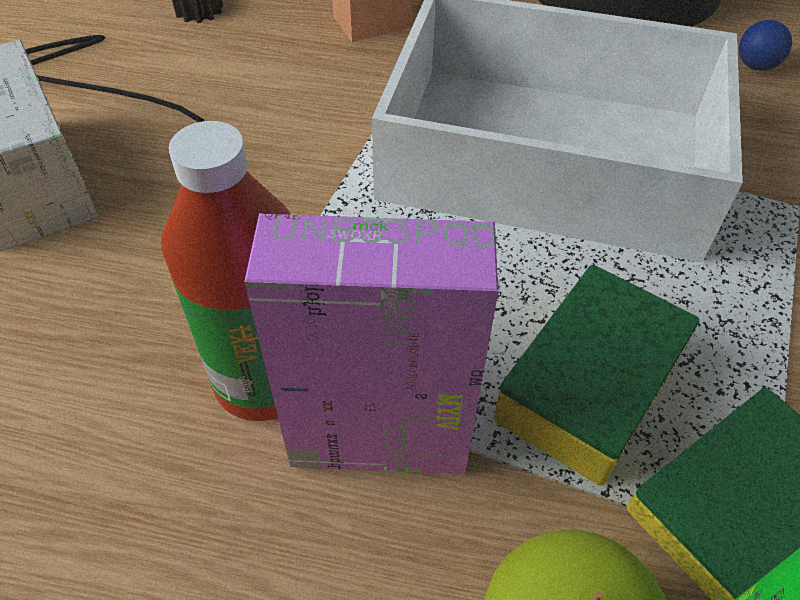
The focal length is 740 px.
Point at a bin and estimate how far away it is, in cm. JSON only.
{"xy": [565, 102], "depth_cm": 60.4}
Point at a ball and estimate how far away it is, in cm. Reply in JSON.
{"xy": [765, 45], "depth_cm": 61.2}
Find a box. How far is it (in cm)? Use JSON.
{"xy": [374, 336], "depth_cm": 30.6}
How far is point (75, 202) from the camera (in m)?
0.508
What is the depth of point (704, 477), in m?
0.380
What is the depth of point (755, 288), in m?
0.490
